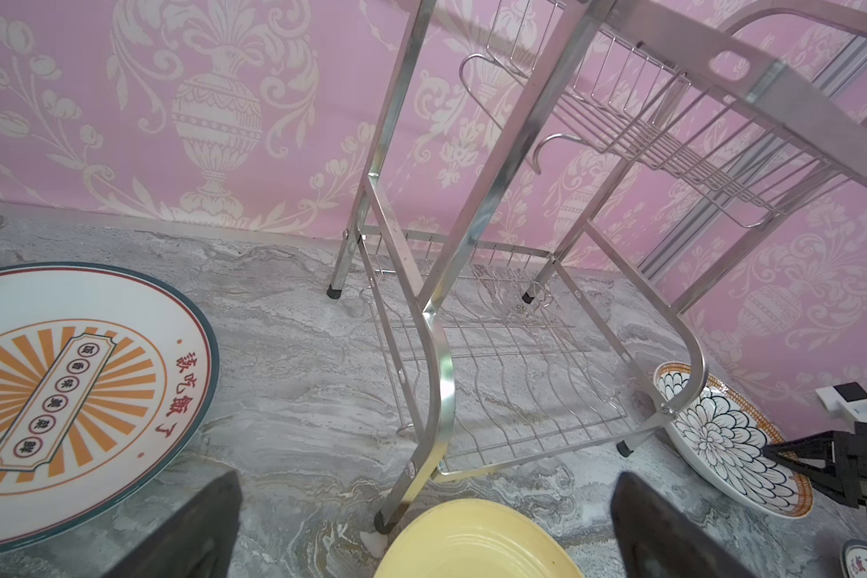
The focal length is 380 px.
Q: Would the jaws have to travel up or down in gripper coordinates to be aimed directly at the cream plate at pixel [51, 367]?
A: down
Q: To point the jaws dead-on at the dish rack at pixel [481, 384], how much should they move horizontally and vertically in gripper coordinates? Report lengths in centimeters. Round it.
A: 6 cm to the right, 21 cm down
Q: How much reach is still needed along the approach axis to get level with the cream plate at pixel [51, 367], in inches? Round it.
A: 6 in
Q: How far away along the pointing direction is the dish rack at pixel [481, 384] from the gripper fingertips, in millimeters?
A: 276 mm
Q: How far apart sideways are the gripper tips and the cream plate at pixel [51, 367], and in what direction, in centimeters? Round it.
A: 27 cm to the left
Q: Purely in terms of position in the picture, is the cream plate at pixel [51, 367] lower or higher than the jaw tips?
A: higher
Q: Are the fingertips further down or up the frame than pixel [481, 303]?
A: down
